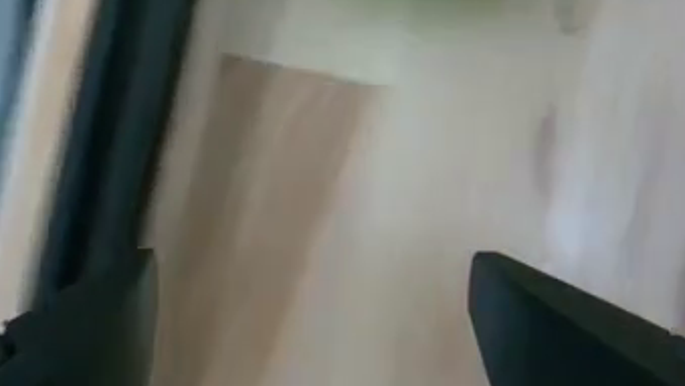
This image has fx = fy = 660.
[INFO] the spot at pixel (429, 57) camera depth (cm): 16.3
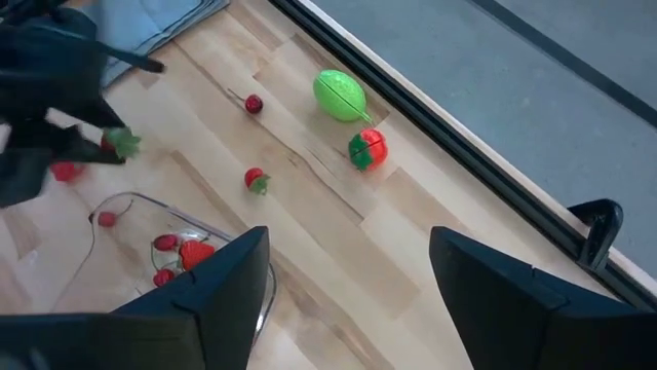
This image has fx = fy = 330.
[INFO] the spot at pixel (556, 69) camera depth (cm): 139.3
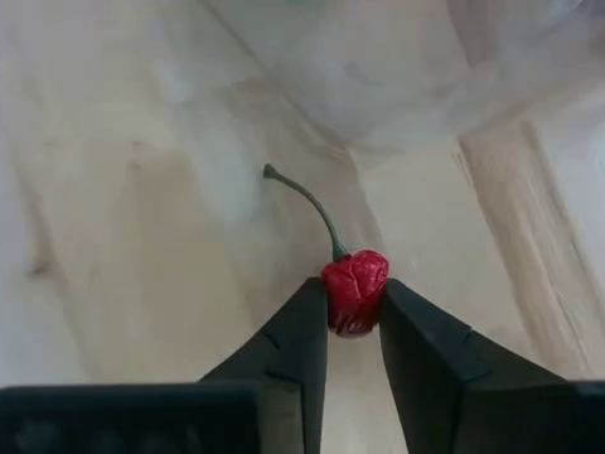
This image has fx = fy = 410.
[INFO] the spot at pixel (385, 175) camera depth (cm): 11.9
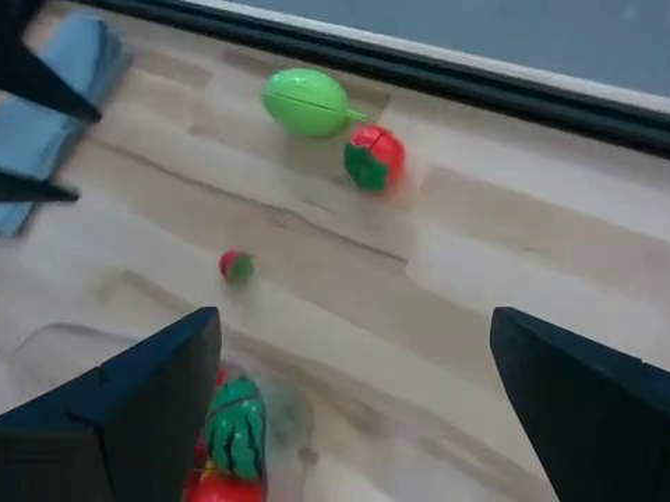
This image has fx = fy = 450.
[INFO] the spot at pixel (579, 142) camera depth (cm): 31.4
